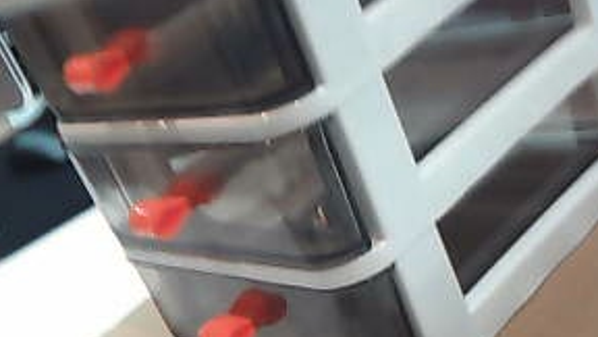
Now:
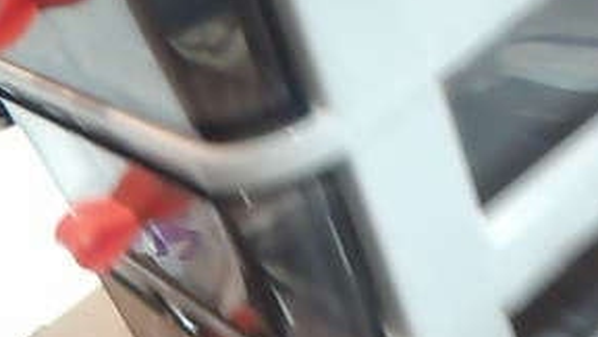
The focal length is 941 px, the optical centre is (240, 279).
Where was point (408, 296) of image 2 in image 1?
[376, 202]
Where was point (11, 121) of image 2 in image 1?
[0, 260]
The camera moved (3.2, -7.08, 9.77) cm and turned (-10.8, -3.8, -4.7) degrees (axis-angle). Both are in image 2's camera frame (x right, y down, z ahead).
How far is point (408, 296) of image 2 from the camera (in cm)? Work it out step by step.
Same point in image 1: (376, 202)
Lens distortion: small
Corrected for the turn = (376, 202) rotated by (10.8, 3.8, 4.7) degrees = (460, 31)
Parallax in y = 31 - 296 = -265 px
Pixels from centre = 31 - 279 = -248 px
Depth = (focal length * move down - pixels from centre * move ahead) / parallax = (941 * (-7.08) - (-248) * 9.77) / (-265) = (-6662.28 - (-2422.96)) / (-265) = -4239.32 / (-265) = 16.0 cm
